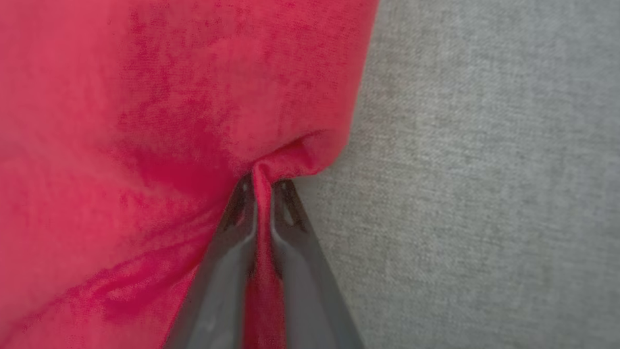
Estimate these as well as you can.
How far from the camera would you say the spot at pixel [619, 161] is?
The camera is 9.8 cm from the spot at pixel [619, 161].
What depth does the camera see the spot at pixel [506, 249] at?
Looks like 9.8 cm.
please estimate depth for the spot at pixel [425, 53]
Maybe 10.4 cm.
